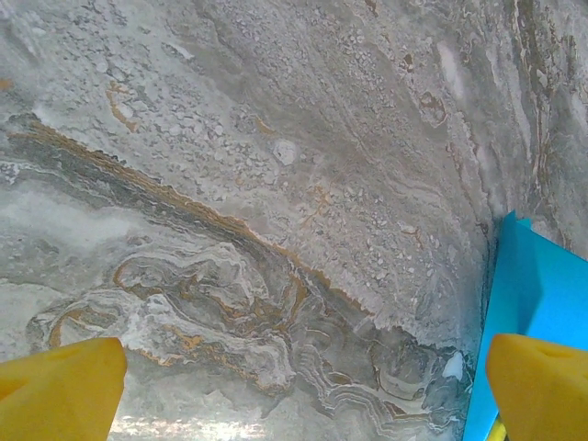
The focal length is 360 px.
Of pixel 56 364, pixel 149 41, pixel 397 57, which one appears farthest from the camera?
pixel 397 57

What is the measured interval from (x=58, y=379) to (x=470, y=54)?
0.773 feet

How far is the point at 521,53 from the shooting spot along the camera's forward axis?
0.230m

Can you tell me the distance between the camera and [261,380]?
0.157 m

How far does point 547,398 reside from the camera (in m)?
0.071

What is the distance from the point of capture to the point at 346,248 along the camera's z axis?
173mm

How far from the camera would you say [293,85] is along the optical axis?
150 millimetres

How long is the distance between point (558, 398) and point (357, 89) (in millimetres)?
138

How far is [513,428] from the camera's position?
0.083m

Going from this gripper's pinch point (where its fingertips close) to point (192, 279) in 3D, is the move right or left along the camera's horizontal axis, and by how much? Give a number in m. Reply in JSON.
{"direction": "left", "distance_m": 0.042}

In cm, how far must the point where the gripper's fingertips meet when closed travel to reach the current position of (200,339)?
6.3

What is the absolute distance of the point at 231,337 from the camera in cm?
14.8

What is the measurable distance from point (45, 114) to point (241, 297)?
0.301 feet

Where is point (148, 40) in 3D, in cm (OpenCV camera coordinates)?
(-5.1, -6.1, 12.0)

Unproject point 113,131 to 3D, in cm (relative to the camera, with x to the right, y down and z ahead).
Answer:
(-6.1, -2.9, 11.8)

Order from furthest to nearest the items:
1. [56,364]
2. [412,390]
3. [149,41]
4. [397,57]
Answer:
1. [412,390]
2. [397,57]
3. [149,41]
4. [56,364]

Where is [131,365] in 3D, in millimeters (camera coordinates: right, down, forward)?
(-60, 52, 128)

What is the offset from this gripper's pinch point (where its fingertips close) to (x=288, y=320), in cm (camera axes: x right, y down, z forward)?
(-0.6, 0.9, 6.8)

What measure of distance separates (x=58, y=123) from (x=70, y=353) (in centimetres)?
7.0

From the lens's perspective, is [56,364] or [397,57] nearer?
[56,364]

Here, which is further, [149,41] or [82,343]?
[149,41]

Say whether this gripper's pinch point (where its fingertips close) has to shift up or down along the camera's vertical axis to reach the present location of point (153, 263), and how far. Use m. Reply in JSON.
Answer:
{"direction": "up", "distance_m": 0.020}

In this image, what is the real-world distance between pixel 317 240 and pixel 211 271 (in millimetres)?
50

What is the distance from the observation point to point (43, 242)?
0.365 feet

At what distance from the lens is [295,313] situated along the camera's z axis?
0.162m

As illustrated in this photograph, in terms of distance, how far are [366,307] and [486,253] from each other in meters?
0.104
